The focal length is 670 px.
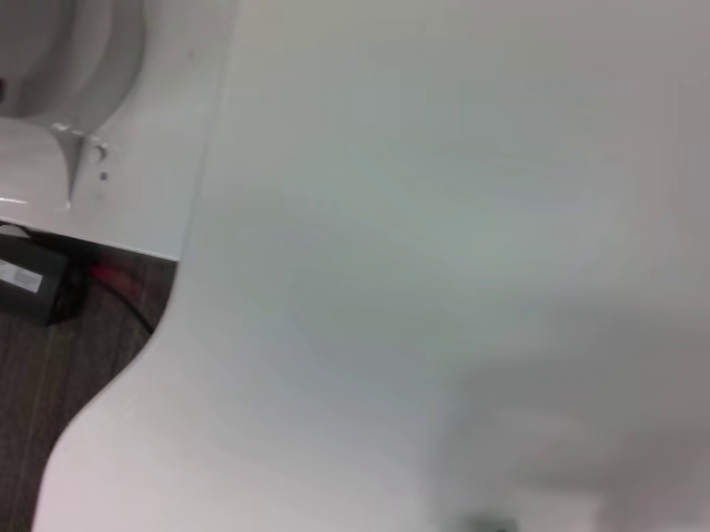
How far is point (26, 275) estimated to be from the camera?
852 mm

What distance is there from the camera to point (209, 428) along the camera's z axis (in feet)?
0.635

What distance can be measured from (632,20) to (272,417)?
0.146 meters

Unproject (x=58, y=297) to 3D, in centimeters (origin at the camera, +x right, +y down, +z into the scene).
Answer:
(-38.5, 3.6, 85.9)

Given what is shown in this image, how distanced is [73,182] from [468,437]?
586 mm

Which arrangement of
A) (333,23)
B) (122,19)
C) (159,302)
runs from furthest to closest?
(159,302), (122,19), (333,23)

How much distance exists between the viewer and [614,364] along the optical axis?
7.43 inches

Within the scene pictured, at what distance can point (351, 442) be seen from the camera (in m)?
0.193

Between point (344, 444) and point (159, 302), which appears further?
point (159, 302)

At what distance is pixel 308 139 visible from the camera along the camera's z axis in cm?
18.6

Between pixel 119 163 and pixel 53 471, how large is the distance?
51.7cm

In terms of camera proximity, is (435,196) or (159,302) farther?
(159,302)

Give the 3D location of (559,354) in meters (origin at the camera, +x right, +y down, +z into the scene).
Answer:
(0.055, 0.024, 0.189)

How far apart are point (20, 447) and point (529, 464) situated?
0.938m

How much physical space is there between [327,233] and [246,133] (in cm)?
3.5

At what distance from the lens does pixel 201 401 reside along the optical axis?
19.3 cm

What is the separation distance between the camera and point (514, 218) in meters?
0.186

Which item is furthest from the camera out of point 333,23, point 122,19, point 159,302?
point 159,302

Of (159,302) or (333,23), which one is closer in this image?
(333,23)

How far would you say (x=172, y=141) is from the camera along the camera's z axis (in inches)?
25.86

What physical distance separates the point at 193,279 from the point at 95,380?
2.688ft

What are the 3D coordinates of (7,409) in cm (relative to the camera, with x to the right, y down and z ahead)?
(-49.2, 19.5, 94.1)

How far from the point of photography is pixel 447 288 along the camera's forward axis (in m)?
0.188
